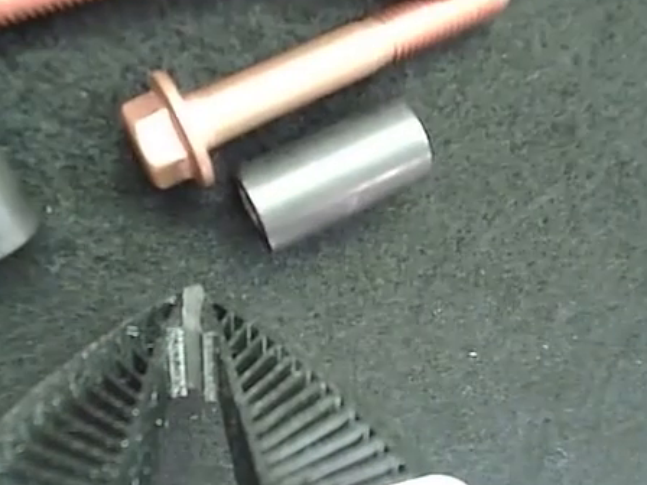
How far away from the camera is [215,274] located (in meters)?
0.13

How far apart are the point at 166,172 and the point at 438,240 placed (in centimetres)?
6.4

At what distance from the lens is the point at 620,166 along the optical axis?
151 mm

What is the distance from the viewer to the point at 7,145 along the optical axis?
0.11 meters

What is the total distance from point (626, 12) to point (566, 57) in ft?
0.05

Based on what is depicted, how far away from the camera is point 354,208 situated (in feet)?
0.40

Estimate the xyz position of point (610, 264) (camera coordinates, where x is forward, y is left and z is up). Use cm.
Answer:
(16.1, -6.6, -0.5)

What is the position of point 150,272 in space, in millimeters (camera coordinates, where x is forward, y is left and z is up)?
(123, 33, -6)

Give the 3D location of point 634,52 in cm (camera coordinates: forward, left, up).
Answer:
(14.1, -6.3, 3.9)

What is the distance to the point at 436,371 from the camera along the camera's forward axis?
0.16 metres

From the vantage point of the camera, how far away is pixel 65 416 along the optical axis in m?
0.09

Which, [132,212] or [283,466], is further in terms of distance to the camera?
[132,212]

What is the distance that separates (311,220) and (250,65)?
0.03 metres

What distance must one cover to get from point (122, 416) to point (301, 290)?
0.170ft

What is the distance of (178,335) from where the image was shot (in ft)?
0.38

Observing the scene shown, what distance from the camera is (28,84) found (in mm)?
103

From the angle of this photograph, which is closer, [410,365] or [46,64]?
[46,64]

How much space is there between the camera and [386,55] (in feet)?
0.37

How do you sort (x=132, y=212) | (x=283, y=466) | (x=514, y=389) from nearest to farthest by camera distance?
(x=283, y=466)
(x=132, y=212)
(x=514, y=389)

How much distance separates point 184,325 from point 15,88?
0.163 ft

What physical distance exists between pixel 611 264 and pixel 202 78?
0.345 ft

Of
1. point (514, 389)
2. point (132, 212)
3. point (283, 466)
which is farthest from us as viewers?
point (514, 389)

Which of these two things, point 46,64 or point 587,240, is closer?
point 46,64
